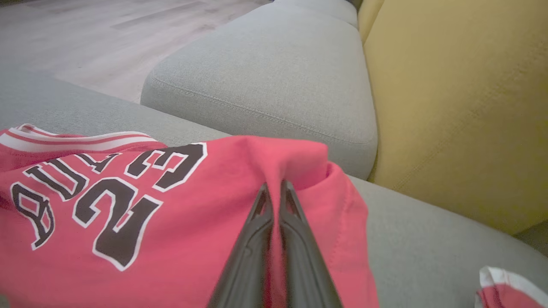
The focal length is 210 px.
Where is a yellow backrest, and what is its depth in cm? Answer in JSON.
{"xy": [455, 51], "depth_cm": 34.6}
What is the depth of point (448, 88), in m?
0.34
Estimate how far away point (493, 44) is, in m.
0.27
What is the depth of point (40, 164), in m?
0.18
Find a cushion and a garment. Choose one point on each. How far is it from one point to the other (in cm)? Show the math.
Cushion: pixel (267, 79), depth: about 47.6 cm
Garment: pixel (124, 208), depth: about 13.8 cm
Gap across the image: about 24.6 cm
Depth gap = 47.6 - 13.8 = 33.8 cm
Total distance = sqrt(gap across the image^2 + depth gap^2) = sqrt(24.6^2 + 33.8^2) = 41.8 cm
